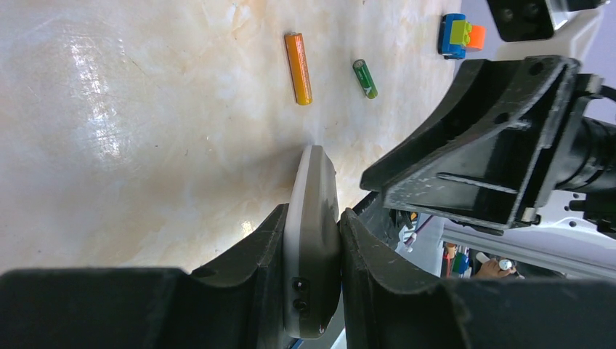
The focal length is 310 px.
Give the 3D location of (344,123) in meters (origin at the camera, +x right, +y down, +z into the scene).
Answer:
(0.027, -0.044, 0.270)

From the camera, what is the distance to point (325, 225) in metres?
0.117

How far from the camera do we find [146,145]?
12.8 cm

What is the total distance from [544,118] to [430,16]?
317 mm

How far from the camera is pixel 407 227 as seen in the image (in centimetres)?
47.0

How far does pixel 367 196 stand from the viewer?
1.147 ft

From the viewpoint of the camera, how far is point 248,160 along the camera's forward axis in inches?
7.08

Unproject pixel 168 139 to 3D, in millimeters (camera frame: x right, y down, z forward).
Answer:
(-63, -15, 136)

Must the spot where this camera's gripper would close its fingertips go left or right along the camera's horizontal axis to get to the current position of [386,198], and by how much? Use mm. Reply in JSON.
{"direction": "right", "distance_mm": 41}

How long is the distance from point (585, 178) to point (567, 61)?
0.309 feet

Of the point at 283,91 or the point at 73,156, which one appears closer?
the point at 73,156

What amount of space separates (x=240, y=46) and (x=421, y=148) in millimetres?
130

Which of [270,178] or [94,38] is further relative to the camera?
[270,178]

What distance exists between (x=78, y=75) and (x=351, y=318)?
0.118 m

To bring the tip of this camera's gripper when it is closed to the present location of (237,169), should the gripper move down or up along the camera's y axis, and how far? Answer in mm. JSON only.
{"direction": "up", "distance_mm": 22}

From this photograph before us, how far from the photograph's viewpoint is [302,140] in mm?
222

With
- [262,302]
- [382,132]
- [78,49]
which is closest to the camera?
[262,302]

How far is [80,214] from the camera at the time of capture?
0.368 feet

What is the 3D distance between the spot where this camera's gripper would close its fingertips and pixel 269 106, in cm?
7.5

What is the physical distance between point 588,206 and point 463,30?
0.313m

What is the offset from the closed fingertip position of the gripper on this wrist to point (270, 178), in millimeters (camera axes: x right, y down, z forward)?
(-27, -17, 51)

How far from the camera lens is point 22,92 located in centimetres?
9.4

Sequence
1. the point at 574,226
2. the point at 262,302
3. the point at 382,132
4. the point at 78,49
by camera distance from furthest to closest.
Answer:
the point at 574,226 > the point at 382,132 > the point at 78,49 > the point at 262,302

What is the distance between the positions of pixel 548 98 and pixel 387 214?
250mm

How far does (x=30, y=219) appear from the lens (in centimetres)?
10.0

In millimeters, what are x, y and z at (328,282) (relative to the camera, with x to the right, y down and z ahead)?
(5, 37, 108)

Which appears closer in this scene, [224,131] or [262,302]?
[262,302]
